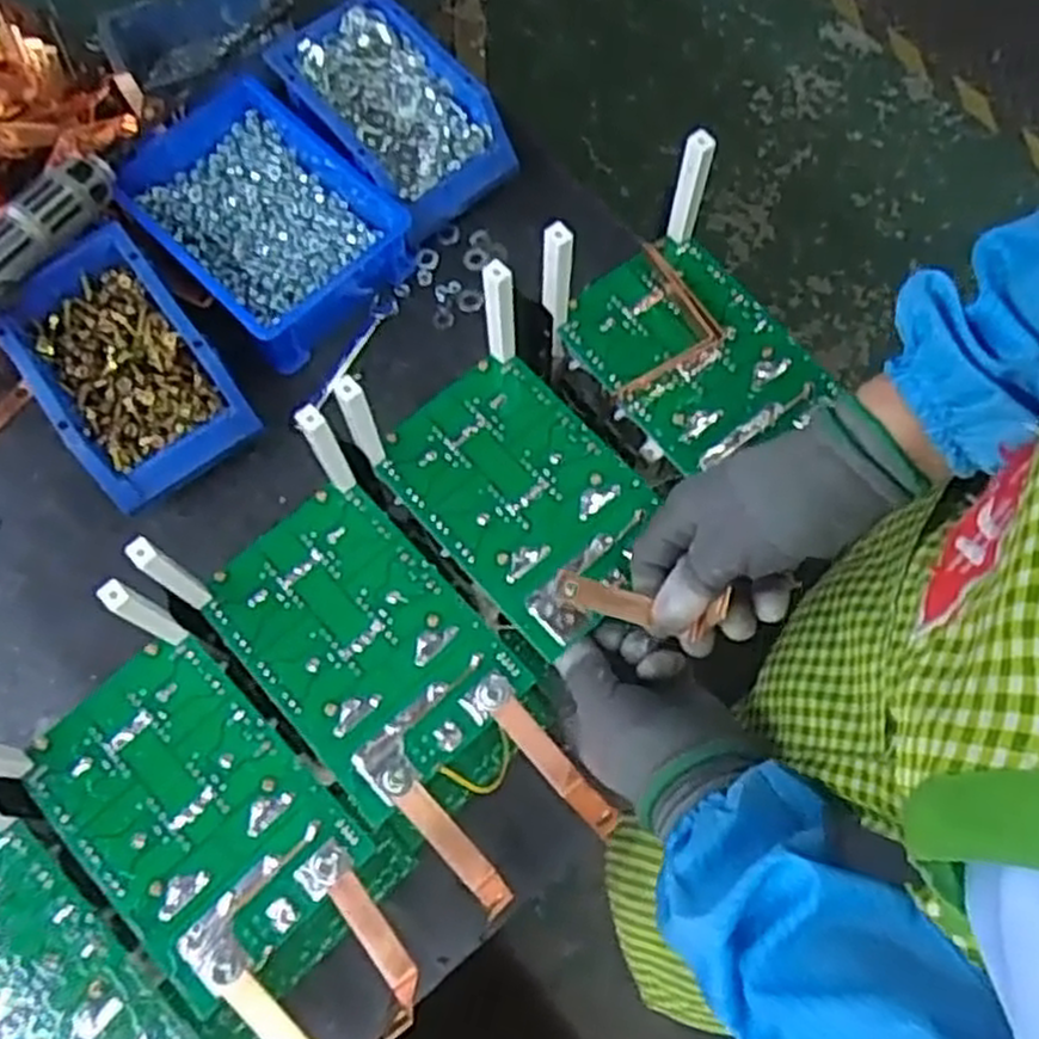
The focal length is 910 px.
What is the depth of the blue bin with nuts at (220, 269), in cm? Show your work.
Edges: (180, 121), (360, 307)
Physical size ≈ 20.1 cm
Size in the image = √((360 - 180)² + (307 - 121)²) = 259 px
Distance from the camera = focal length · physical size / size in the image = 910 · 20.1 / 259 = 70.6 cm
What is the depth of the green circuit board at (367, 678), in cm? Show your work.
Edges: (264, 533), (451, 760)
Physical size ≈ 16.0 cm
Size in the image = √((451 - 264)² + (760 - 533)²) = 294 px
Distance from the camera = focal length · physical size / size in the image = 910 · 16.0 / 294 = 49.5 cm
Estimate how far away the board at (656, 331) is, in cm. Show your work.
Edges: (610, 270), (768, 438)
Physical size ≈ 13.9 cm
Size in the image = √((768 - 610)² + (438 - 270)²) = 231 px
Distance from the camera = focal length · physical size / size in the image = 910 · 13.9 / 231 = 54.8 cm
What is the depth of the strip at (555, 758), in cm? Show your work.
Edges: (498, 705), (612, 830)
Physical size ≈ 9.0 cm
Size in the image = √((612 - 498)² + (830 - 705)²) = 169 px
Distance from the camera = focal length · physical size / size in the image = 910 · 9.0 / 169 = 48.5 cm
